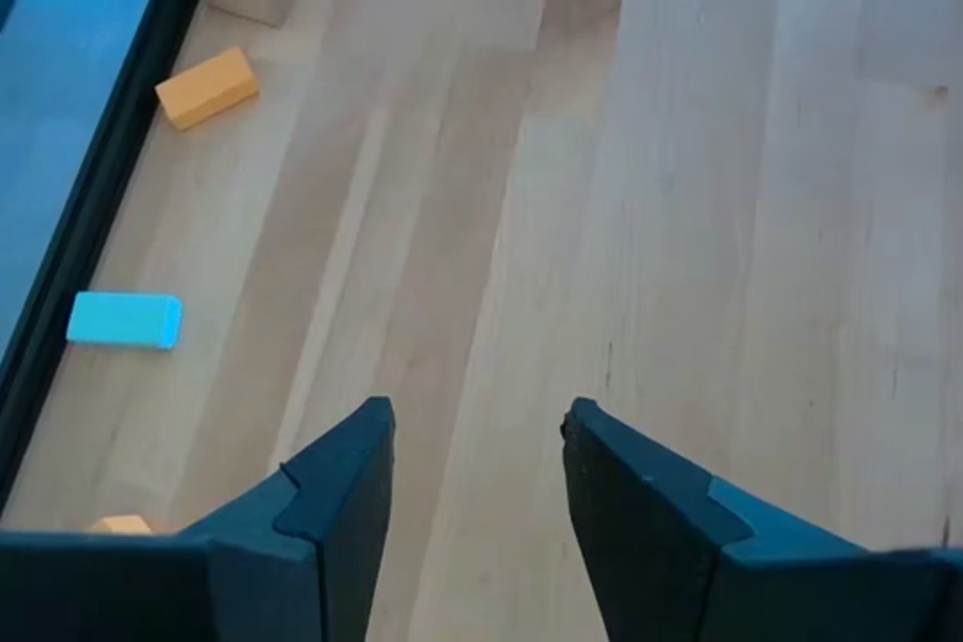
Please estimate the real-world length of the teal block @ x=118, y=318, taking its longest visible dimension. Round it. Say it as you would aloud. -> six centimetres
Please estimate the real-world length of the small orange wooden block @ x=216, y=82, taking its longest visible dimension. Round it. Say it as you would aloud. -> six centimetres
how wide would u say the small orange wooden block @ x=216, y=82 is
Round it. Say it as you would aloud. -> three centimetres
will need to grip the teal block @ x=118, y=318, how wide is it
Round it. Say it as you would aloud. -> three centimetres
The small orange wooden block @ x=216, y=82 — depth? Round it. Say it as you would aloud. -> thirty-seven centimetres
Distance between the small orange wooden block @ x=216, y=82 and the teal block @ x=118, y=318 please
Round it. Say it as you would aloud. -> sixteen centimetres
